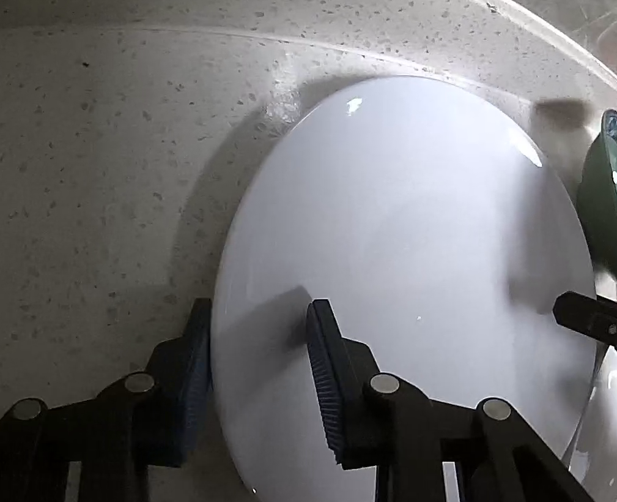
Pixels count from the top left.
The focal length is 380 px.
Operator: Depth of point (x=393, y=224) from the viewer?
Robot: That's 146 millimeters.
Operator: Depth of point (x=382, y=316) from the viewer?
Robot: That's 142 millimeters.
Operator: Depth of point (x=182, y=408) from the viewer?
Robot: That's 71 millimeters.
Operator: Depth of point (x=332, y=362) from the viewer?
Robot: That's 89 millimeters.
